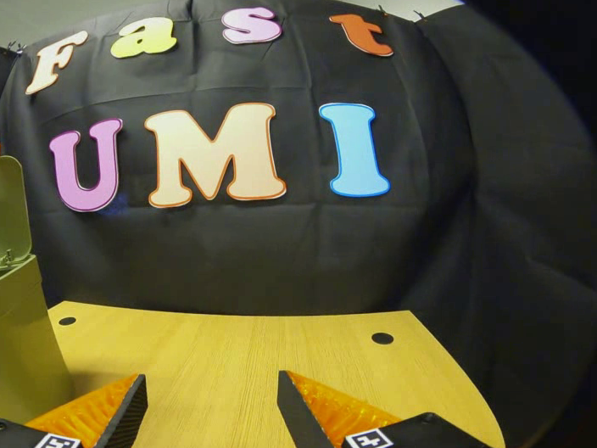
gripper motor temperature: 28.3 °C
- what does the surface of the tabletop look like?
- it has a light, fine wood grain.
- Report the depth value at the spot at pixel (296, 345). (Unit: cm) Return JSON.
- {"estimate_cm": 56.2}
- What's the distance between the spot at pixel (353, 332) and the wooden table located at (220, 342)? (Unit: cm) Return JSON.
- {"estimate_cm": 32.5}
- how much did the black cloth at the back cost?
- can't tell from the photo
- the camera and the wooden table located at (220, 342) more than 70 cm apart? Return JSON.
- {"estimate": false}
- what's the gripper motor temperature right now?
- the gripper motor is at 28.3 °c.
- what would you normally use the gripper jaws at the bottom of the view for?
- grabbing and holding things
